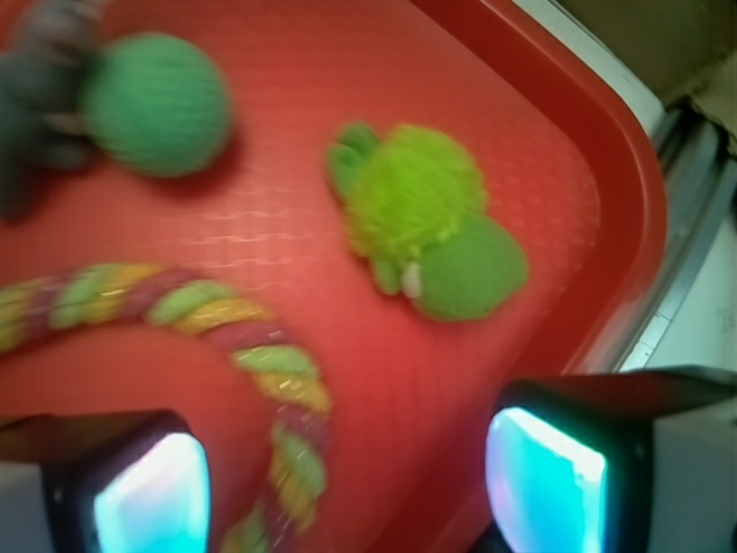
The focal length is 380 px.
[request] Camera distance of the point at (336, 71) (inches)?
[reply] 5.6 in
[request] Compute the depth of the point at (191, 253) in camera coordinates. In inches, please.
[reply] 5.0 in
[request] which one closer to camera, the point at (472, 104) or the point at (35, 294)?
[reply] The point at (35, 294)
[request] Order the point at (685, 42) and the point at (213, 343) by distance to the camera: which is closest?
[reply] The point at (213, 343)
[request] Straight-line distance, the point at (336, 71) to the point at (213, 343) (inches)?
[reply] 4.3 in
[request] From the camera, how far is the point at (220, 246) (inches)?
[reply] 5.0 in
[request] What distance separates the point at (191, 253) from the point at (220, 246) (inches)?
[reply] 0.4 in
